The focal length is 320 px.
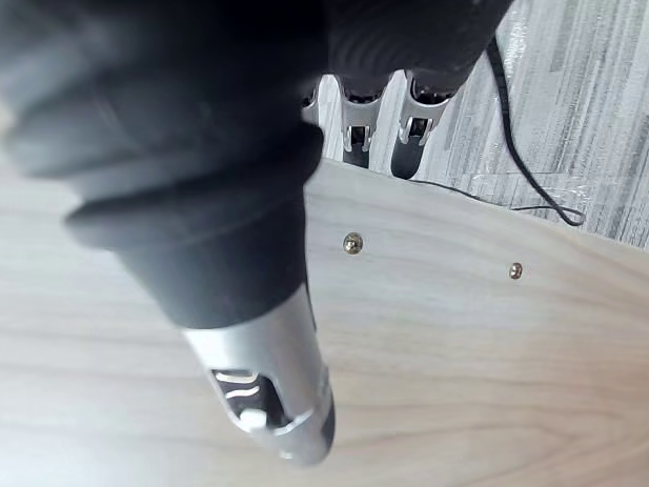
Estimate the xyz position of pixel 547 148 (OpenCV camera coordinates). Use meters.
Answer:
(0.530, -0.225, 0.782)

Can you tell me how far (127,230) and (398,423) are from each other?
15.9cm

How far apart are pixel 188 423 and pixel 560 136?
3.045 ft

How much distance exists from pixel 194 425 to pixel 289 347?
2.86 inches

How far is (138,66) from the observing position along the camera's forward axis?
38 millimetres

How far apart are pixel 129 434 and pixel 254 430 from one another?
0.182ft

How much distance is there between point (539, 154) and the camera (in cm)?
79.8

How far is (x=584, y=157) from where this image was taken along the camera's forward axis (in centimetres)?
70.9

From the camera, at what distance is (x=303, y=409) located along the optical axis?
0.345ft

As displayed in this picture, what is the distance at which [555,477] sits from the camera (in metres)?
0.209

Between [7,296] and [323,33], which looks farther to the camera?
[7,296]

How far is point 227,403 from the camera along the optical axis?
87 mm

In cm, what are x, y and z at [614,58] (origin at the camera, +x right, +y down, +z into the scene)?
(60.3, -38.5, 67.8)

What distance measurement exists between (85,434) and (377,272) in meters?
0.131

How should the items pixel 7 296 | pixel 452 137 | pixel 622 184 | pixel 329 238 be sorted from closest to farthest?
1. pixel 7 296
2. pixel 329 238
3. pixel 622 184
4. pixel 452 137

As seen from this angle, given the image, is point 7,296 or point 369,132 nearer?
point 7,296

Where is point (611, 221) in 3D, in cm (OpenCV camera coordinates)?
(57.2, -4.4, 64.8)

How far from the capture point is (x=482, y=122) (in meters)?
0.960

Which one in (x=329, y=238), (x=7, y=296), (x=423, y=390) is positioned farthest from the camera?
(x=423, y=390)

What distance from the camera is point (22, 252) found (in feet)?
0.328

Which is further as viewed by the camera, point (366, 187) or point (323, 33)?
point (366, 187)

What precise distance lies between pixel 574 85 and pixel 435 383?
2.895 feet

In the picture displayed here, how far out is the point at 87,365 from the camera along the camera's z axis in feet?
0.357
